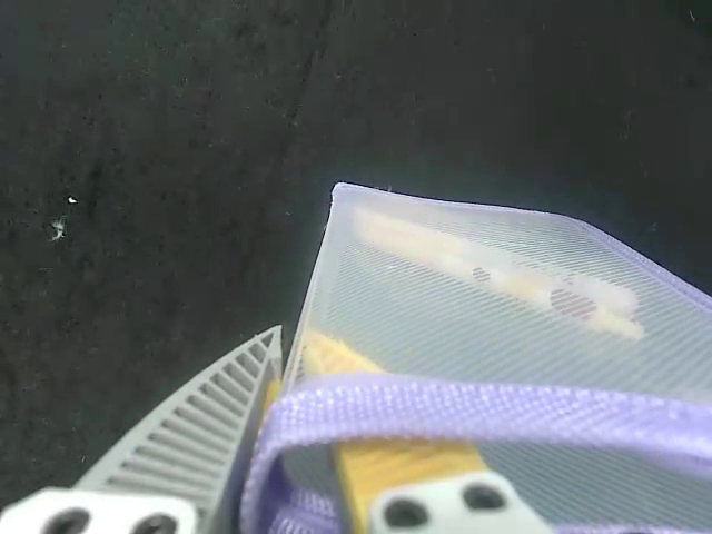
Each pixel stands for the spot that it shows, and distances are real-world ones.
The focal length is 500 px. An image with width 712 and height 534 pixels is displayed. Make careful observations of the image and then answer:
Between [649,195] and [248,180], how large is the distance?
20.3 centimetres

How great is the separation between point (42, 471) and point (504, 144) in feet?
0.94

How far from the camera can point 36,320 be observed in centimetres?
25.1

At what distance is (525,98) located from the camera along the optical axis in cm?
25.2

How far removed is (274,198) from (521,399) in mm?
182

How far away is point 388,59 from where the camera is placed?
0.25 metres

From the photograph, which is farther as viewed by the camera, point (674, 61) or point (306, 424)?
point (674, 61)

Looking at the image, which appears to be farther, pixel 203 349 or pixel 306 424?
pixel 203 349

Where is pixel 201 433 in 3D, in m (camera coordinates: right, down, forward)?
(-0.025, 0.031, 0.091)

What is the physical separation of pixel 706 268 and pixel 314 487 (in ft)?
0.86

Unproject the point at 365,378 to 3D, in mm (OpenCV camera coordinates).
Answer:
(4, 23, 97)

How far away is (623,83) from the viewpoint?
0.833 ft

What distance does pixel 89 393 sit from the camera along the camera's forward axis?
254 millimetres

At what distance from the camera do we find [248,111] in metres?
0.25

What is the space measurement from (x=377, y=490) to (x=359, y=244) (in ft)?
0.51

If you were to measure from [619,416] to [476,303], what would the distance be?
0.357 ft

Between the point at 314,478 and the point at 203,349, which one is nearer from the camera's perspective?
the point at 314,478

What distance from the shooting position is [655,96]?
25.5 cm

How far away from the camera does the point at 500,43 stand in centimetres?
24.9

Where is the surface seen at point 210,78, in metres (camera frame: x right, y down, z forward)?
(-0.064, -0.087, 0.244)

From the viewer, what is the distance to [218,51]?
0.797ft
